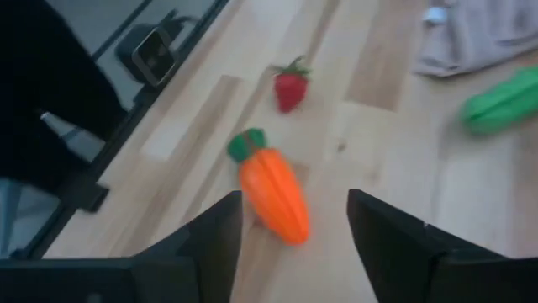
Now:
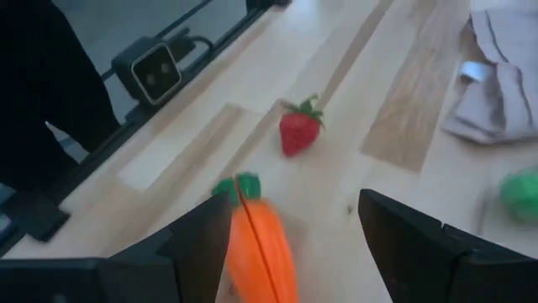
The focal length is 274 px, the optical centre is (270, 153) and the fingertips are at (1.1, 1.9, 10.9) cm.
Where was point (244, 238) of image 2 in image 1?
[260, 178]
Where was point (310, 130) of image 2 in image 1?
[300, 87]
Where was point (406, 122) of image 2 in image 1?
[381, 68]
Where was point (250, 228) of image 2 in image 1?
[264, 170]
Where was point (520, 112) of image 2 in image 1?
[472, 47]
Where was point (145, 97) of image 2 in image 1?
[147, 80]
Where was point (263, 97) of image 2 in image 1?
[253, 65]
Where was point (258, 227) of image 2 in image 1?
[270, 167]
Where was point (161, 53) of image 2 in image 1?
[156, 37]
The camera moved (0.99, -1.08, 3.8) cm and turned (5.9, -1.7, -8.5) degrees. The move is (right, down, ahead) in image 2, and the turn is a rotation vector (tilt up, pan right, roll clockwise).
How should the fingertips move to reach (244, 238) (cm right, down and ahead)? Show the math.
Match in image 1: (260, 178)
Lens distortion: small
With the camera's turn undone = (260, 178) rotated by (-5.9, 1.7, 8.5) degrees = (262, 206)
Shift in y = 206 - 238 = -32 px
Pixels from centre = 206 - 153 = 53 px
Depth = (focal length * move down - pixels from centre * move ahead) / shift = (274 * (-1.08) - 53 * 3.8) / (-32) = (-295.92 - 201.4) / (-32) = -497.32 / (-32) = 15.5 cm
Right of the camera = (x - centre x) * depth / focal length = (244 - 270) * 15.5 / 274 = -1.5 cm
Down from the camera = (y - centre y) * depth / focal length = (238 - 153) * 15.5 / 274 = 4.8 cm
Offset = (right, down, depth) - fingertips = (-1.5, 4.8, 15.5) - (1.1, 1.9, 10.9) = (-2.6, 2.9, 4.6) cm
If I closed now, would that point be between the fingertips? no
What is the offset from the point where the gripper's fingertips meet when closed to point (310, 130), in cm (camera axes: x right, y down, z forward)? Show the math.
Match in image 1: (300, 87)
Lens distortion: small
With the camera's turn undone = (300, 87) rotated by (-5.9, 1.7, 8.5) degrees = (315, 122)
Shift in y = 122 - 130 = -8 px, too small to triangulate
Depth by eye ~ 20.6 cm
Right of the camera = (x - centre x) * depth / focal length = (310 - 270) * 20.6 / 274 = 3.0 cm
Down from the camera = (y - centre y) * depth / focal length = (130 - 153) * 20.6 / 274 = -1.7 cm
Offset = (right, down, depth) - fingertips = (3.0, -1.7, 20.6) - (1.1, 1.9, 10.9) = (1.9, -3.6, 9.7) cm
If I closed now, would that point be between the fingertips? no
